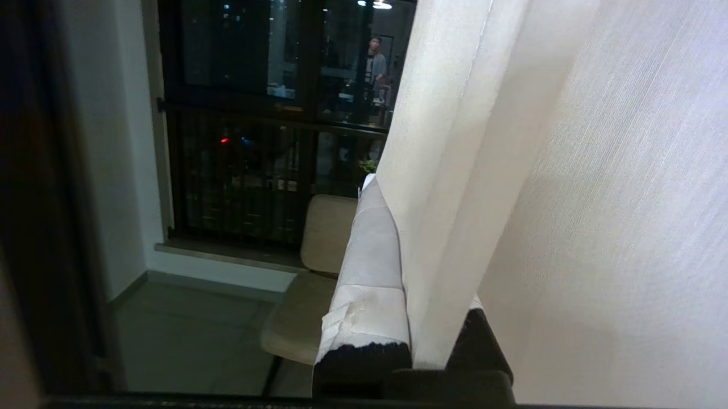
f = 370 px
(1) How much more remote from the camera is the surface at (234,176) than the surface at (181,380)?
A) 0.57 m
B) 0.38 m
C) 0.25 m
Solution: B
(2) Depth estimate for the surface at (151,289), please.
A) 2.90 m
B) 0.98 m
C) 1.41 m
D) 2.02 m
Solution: D
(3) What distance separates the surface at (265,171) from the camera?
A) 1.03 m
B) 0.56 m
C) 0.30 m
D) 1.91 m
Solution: D
